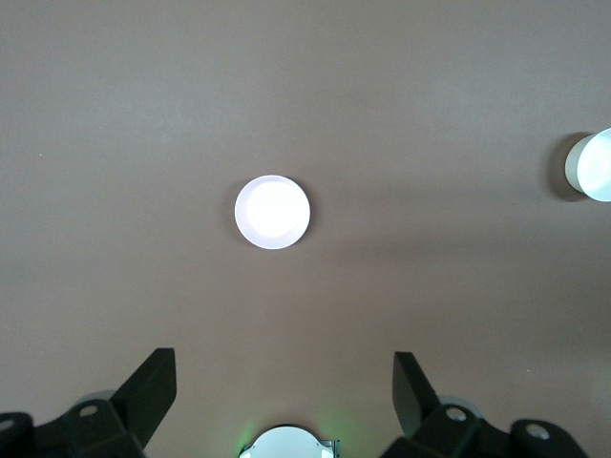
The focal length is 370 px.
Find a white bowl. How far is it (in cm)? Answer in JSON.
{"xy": [588, 161], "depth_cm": 61.2}
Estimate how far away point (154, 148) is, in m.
0.599
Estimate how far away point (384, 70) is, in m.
0.589
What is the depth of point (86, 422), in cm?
9.9
